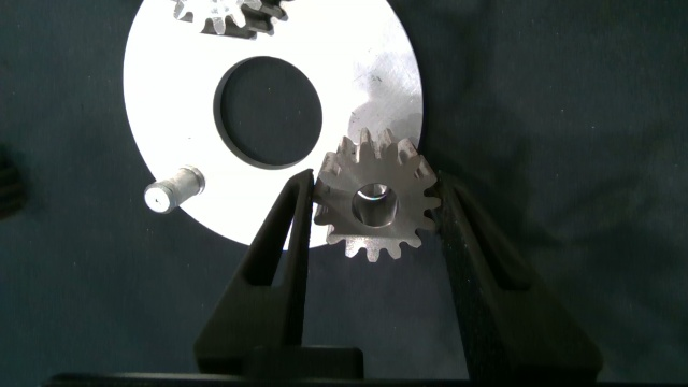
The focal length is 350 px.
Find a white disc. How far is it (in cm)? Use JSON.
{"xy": [340, 39], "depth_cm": 14.4}
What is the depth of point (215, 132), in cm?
16.4
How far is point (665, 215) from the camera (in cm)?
16.1
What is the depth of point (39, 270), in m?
0.214
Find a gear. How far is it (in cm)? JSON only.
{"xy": [376, 177], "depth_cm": 11.1}
